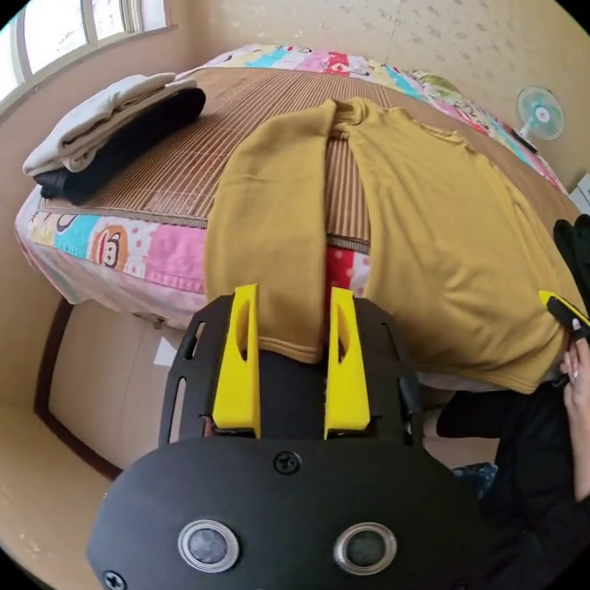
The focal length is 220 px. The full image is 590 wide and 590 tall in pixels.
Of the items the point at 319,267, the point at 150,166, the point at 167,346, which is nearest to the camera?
the point at 319,267

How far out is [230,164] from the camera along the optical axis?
0.856 feet

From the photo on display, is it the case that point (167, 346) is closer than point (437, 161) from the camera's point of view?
No

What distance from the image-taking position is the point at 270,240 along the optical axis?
0.22 metres

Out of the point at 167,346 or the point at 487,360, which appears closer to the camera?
the point at 487,360

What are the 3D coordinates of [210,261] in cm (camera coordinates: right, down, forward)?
(-8.8, -3.5, 21.7)

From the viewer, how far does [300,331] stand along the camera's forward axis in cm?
20.7

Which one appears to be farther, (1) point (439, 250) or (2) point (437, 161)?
(2) point (437, 161)

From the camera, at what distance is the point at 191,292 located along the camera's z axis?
227 millimetres

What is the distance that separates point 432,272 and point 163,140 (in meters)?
0.51

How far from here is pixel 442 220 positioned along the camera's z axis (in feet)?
0.84

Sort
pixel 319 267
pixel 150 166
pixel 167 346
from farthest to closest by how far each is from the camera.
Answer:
pixel 167 346 > pixel 150 166 > pixel 319 267

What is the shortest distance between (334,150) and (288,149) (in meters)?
0.08

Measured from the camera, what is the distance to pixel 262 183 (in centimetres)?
25.3

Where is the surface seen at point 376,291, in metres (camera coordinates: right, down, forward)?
(0.077, -0.003, 0.199)

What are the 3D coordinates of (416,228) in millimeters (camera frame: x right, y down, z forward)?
(147, -80, 234)

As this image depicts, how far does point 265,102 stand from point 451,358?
0.62 metres

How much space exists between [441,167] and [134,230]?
1.767ft

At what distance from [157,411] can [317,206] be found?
974 mm

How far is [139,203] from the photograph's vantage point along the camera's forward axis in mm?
246

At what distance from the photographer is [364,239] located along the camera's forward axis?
0.737 feet

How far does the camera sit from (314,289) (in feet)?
0.67

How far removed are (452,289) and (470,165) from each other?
39.4cm
